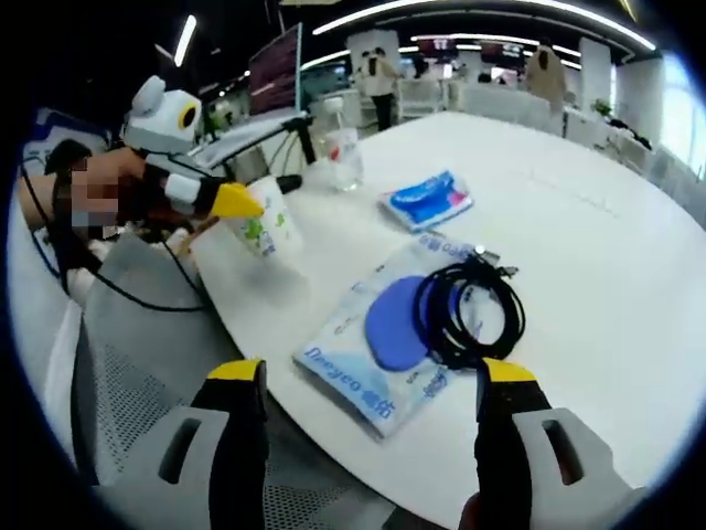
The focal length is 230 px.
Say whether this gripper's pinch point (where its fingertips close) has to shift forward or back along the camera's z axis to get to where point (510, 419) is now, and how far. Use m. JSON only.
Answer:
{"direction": "back", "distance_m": 0.079}

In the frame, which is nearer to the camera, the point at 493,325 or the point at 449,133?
the point at 493,325

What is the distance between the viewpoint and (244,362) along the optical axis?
0.093 meters

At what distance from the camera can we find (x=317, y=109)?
153.79 inches

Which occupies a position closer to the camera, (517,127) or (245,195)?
(245,195)

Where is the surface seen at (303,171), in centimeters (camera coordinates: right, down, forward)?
(-15.3, -22.2, 55.0)

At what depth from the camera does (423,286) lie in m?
0.223

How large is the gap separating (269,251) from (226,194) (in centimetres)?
7.1

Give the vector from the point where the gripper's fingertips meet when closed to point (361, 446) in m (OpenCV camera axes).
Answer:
(-0.014, 0.091, 0.012)

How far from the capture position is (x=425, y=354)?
0.591 feet

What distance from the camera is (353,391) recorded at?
0.157 m

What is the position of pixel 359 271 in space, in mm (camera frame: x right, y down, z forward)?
(-6, 14, 276)

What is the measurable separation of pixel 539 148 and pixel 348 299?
0.740 metres

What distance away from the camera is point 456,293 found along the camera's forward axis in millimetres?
213

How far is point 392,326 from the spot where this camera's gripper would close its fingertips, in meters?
0.078

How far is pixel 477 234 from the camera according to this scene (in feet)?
0.945

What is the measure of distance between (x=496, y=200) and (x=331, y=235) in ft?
0.907

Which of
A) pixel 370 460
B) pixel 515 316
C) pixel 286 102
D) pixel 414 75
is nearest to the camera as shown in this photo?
pixel 370 460

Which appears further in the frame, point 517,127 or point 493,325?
point 517,127

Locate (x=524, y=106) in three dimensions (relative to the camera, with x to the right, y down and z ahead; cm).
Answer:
(74.5, -71.2, 72.0)

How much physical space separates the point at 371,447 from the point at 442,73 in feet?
12.774

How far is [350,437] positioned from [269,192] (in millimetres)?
232

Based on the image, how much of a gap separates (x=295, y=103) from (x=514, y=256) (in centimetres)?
51.4

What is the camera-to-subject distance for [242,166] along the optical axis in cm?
145.0

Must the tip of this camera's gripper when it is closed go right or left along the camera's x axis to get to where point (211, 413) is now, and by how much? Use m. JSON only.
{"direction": "left", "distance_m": 0.066}

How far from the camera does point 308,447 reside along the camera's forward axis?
14.2cm

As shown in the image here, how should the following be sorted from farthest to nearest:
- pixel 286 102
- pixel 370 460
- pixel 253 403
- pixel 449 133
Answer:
1. pixel 449 133
2. pixel 286 102
3. pixel 370 460
4. pixel 253 403
